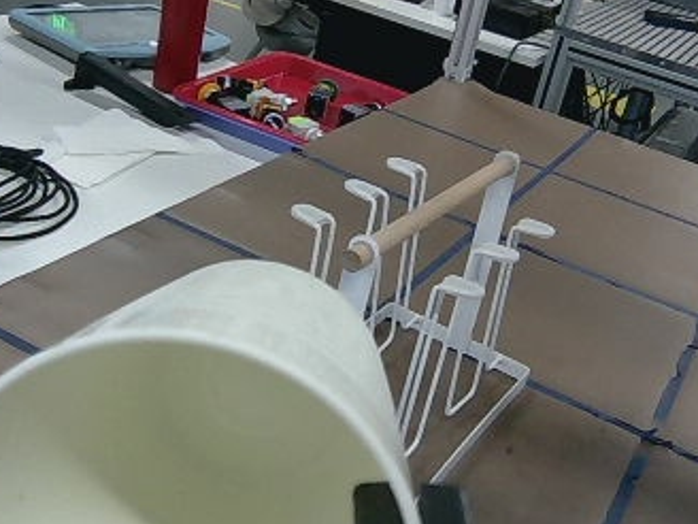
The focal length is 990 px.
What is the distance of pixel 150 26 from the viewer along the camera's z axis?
156.3 cm

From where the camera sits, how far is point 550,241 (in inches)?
41.38

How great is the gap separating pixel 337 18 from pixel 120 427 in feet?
7.111

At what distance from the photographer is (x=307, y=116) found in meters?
1.412

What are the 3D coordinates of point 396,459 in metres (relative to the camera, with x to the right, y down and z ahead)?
(0.007, 0.030, 0.155)

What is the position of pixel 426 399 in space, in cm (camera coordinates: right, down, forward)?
(5.4, 9.5, 69.2)

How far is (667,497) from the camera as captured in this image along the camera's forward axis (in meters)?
0.710

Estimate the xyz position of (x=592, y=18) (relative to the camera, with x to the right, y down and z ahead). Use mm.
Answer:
(532, -531, 2122)

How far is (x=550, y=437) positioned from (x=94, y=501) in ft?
1.900

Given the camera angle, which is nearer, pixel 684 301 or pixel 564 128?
pixel 684 301

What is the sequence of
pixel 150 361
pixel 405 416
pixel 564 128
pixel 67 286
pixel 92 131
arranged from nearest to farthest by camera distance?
1. pixel 150 361
2. pixel 405 416
3. pixel 67 286
4. pixel 92 131
5. pixel 564 128

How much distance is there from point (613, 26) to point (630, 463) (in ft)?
5.102

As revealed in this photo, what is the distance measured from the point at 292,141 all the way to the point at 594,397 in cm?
61.1

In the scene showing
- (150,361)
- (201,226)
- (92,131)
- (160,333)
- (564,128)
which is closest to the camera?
(160,333)

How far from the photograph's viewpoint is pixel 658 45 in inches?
79.18

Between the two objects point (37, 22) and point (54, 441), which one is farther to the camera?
point (37, 22)

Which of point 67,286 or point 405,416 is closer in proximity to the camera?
point 405,416

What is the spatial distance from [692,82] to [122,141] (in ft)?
3.842

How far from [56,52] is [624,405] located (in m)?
1.015

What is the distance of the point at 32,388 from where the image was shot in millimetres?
181

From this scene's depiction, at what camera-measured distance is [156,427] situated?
220mm

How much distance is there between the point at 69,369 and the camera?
19.0 cm

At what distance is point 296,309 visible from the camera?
0.189 meters
